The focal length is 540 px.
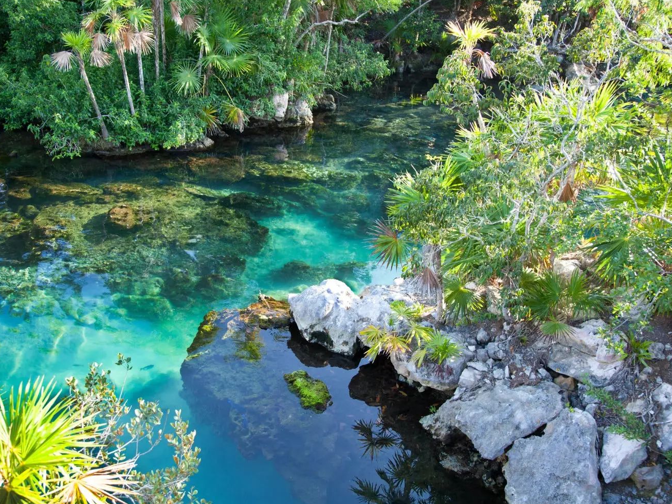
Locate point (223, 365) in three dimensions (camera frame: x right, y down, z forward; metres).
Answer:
(-2.10, 2.12, 10.02)

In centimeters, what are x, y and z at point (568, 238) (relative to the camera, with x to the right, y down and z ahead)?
(321, -19, 768)

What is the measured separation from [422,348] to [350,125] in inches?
663

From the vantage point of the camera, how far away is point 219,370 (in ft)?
32.5

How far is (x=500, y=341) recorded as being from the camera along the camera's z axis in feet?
30.0

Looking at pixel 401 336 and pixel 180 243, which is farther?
pixel 180 243

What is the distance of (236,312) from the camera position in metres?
11.6

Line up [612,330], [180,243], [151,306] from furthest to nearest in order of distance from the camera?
[180,243] → [151,306] → [612,330]

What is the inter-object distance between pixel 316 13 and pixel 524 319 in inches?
700

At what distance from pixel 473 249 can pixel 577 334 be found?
205cm

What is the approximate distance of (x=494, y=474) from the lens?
805 cm

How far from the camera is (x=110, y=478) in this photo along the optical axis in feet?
15.0

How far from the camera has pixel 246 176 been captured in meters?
18.6

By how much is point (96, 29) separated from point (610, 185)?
16.9 metres

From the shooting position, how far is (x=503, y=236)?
7.81 meters

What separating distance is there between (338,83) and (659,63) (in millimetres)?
18755

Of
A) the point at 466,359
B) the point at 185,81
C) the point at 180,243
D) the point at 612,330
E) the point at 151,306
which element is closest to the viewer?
the point at 612,330

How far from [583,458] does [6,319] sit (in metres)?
10.8

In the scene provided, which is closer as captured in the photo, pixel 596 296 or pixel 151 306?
pixel 596 296

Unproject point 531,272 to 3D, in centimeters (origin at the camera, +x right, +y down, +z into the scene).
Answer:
(312, 33, 883)

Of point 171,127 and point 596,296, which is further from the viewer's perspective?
point 171,127

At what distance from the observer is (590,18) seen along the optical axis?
27485 mm

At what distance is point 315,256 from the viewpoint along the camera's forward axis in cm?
1405
